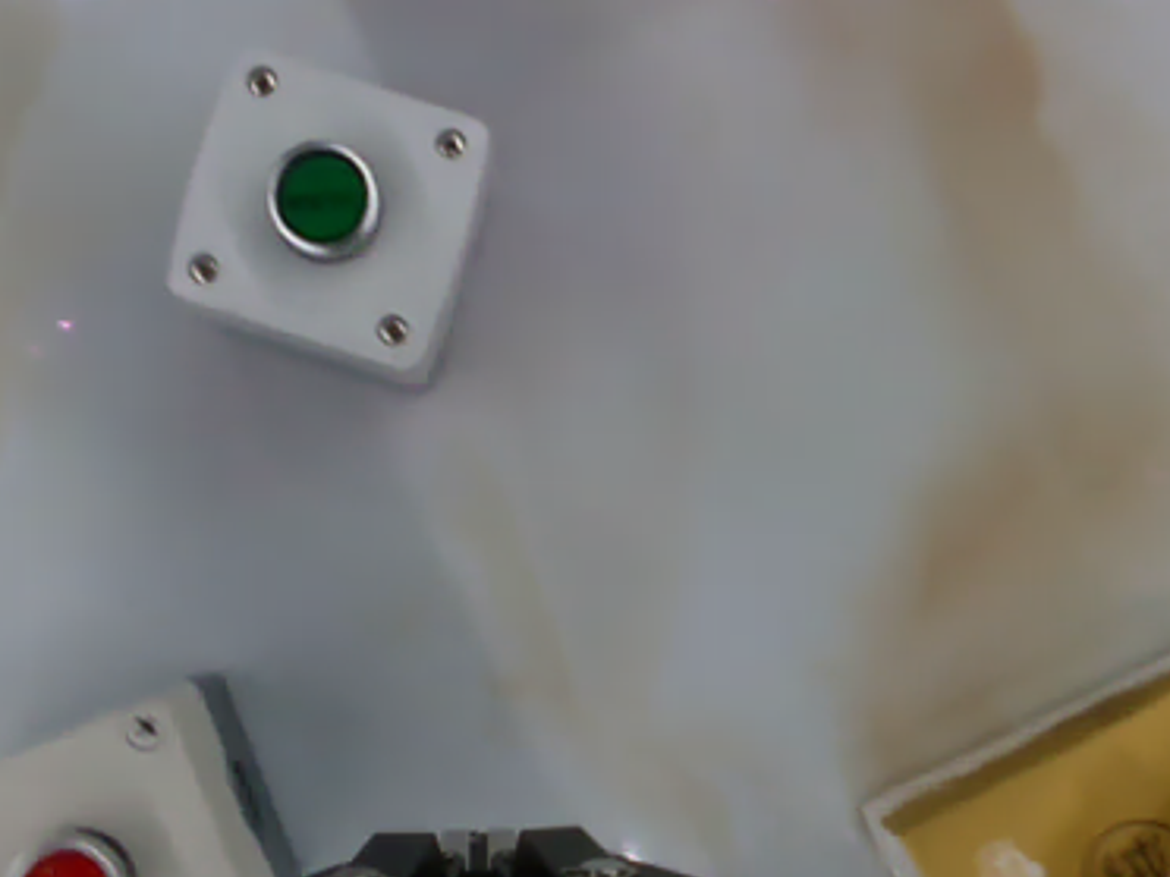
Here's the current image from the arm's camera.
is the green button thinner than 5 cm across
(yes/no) Yes
